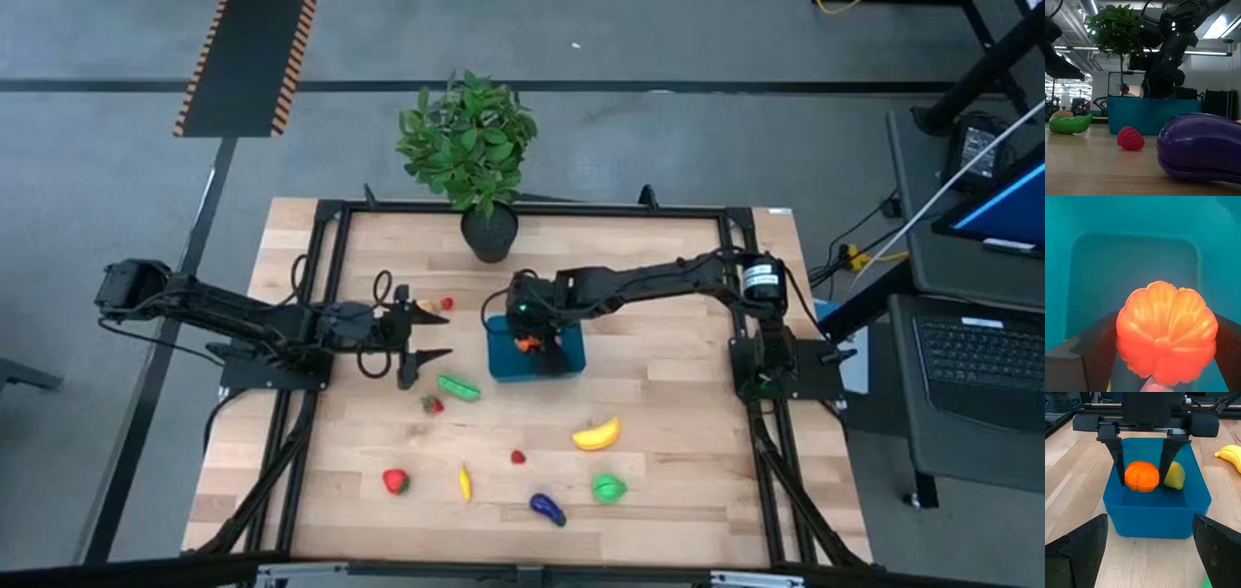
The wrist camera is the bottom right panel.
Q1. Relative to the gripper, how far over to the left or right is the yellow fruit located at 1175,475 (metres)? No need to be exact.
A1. right: 0.06

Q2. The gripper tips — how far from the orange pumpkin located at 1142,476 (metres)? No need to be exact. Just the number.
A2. 0.14

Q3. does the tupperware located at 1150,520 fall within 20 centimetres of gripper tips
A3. yes

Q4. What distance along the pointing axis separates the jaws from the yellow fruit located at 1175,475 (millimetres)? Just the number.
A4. 191

